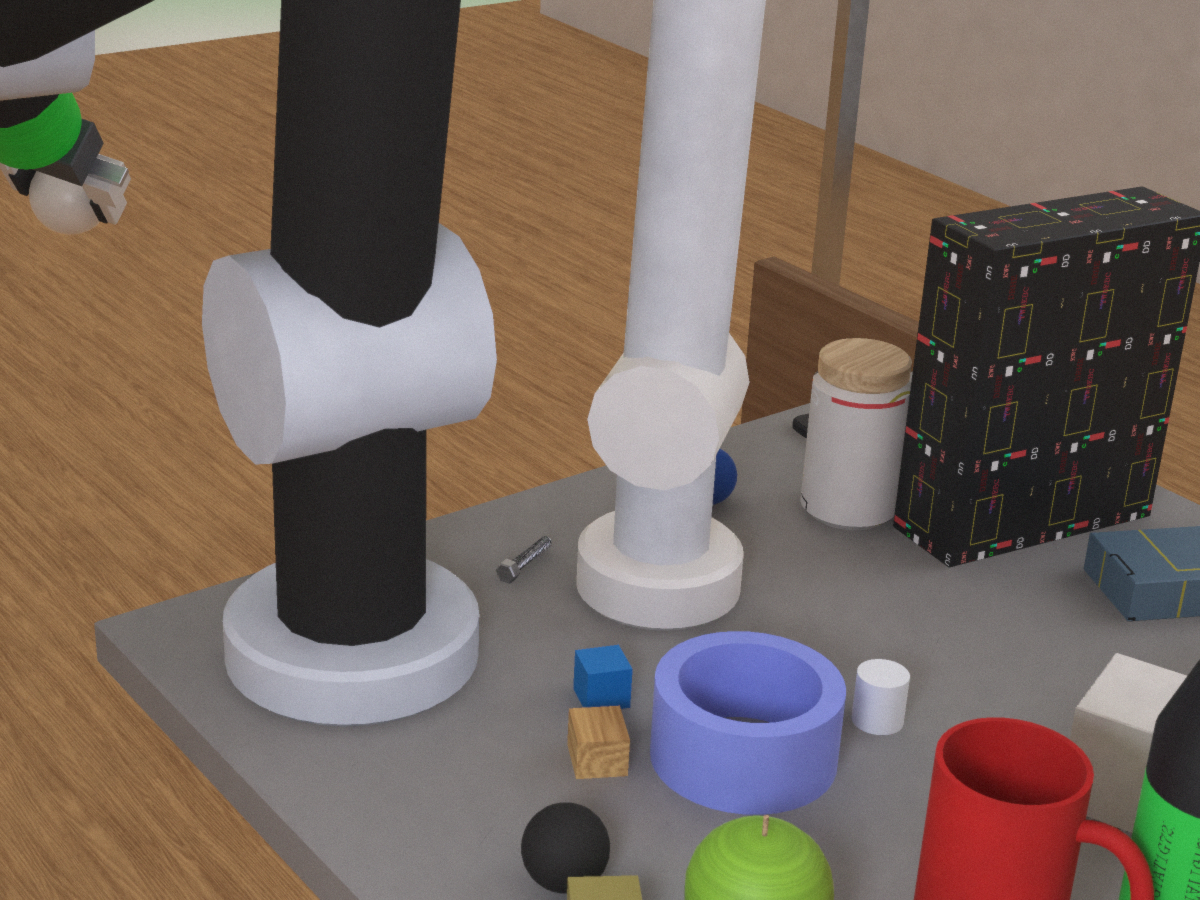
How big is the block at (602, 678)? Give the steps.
True size ~ 3.3 cm
Opposite edges: (602, 706), (603, 647)
Apparent size = sqrt((603 - 602)**2 + (706 - 647)**2) = 59 px
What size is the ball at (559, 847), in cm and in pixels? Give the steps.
True size ~ 4.1 cm
Opposite edges: (525, 866), (603, 825)
Apparent size = sqrt((603 - 525)**2 + (866 - 825)**2) = 88 px
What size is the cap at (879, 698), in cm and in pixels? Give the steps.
True size ~ 4.1 cm
Opposite edges: (875, 734), (885, 660)
Apparent size = sqrt((885 - 875)**2 + (734 - 660)**2) = 75 px
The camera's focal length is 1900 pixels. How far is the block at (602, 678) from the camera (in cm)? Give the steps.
Depth = focal length * true size / apparent size = 1900 * 3.3 / 59 = 106.3 cm
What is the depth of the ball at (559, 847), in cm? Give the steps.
Depth = focal length * true size / apparent size = 1900 * 4.1 / 88 = 88.5 cm
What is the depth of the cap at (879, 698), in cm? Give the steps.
Depth = focal length * true size / apparent size = 1900 * 4.1 / 75 = 103.9 cm
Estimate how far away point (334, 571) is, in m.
1.017
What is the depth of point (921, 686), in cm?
108.9
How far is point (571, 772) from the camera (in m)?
1.000
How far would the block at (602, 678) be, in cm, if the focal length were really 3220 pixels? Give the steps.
Depth = focal length * true size / apparent size = 3220 * 3.3 / 59 = 180.1 cm
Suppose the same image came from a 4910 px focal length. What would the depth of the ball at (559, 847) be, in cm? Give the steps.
Depth = focal length * true size / apparent size = 4910 * 4.1 / 88 = 228.8 cm
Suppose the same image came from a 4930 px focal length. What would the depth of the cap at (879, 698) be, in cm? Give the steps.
Depth = focal length * true size / apparent size = 4930 * 4.1 / 75 = 269.5 cm
